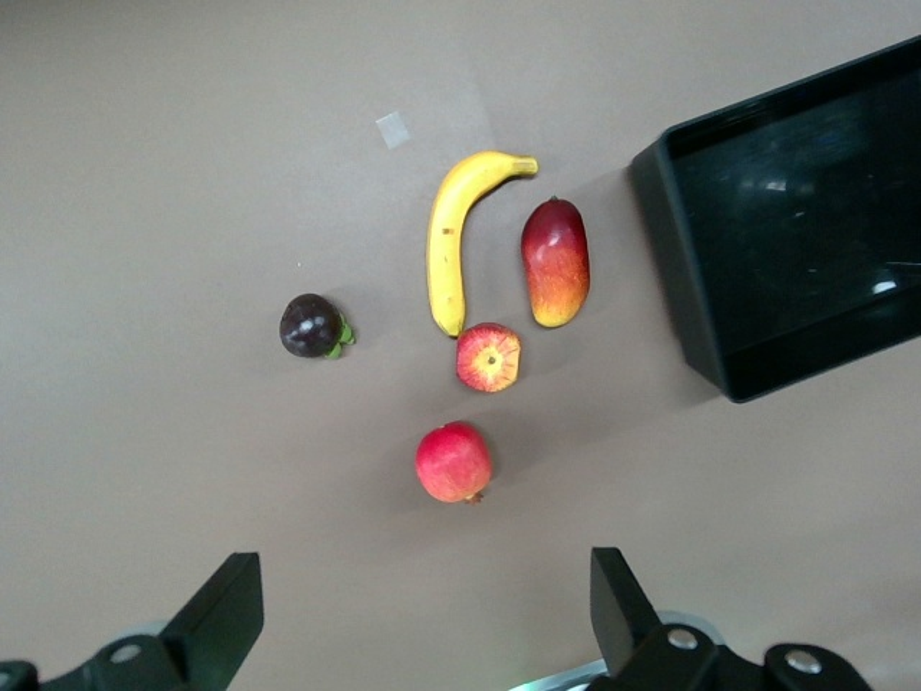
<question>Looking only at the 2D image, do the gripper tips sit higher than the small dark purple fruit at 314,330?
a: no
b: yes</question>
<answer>a</answer>
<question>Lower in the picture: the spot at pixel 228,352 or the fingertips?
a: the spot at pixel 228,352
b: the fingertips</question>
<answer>b</answer>
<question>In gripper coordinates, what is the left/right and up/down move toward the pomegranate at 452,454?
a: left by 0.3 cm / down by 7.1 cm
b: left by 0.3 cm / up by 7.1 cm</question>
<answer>a</answer>
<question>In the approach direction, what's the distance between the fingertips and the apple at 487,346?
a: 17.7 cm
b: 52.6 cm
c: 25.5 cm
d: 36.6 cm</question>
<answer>d</answer>
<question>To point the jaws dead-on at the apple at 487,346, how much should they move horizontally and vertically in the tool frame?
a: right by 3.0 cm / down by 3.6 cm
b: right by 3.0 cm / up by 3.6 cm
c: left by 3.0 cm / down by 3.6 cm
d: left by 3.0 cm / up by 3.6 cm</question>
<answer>b</answer>
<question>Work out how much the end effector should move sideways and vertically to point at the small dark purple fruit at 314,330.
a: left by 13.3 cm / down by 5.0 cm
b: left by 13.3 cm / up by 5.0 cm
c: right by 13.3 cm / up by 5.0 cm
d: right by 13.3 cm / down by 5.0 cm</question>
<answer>b</answer>
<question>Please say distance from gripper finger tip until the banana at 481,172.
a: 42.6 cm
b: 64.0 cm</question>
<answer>a</answer>
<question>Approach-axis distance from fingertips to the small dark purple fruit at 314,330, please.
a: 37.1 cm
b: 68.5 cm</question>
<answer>a</answer>
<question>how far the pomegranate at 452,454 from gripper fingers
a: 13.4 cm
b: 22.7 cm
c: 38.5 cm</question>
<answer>c</answer>
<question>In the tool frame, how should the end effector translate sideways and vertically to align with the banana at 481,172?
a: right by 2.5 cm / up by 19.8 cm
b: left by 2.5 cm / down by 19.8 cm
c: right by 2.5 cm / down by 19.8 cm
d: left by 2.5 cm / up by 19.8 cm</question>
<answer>a</answer>
